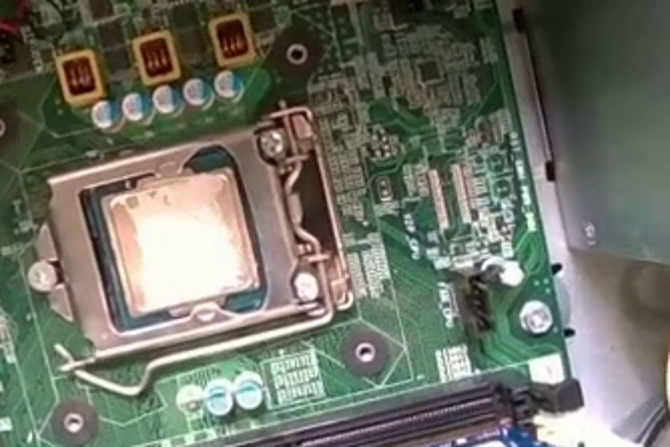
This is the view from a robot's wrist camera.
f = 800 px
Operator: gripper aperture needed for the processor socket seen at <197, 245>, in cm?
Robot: 5.0cm.
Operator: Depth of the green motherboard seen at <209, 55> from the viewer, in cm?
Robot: 18.9cm.
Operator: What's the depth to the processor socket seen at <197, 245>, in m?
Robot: 0.190m.
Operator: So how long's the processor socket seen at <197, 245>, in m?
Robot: 0.073m.
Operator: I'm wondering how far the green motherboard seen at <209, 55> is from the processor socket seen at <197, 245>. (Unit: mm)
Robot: 46mm.
